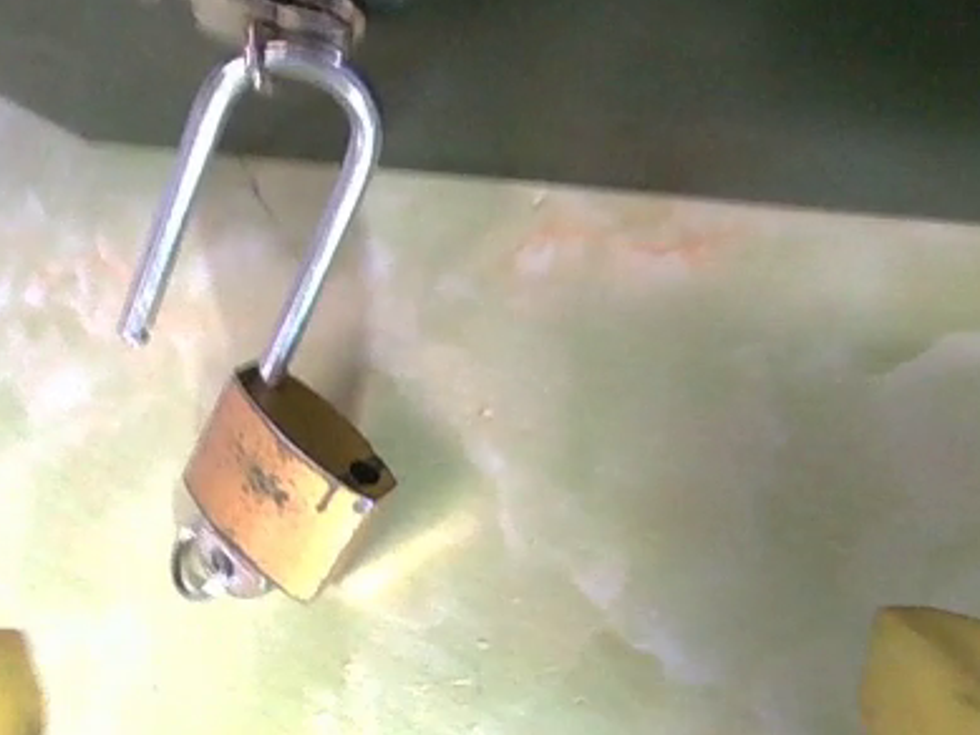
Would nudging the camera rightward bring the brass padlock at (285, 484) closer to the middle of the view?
no
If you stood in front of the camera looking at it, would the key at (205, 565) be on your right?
yes
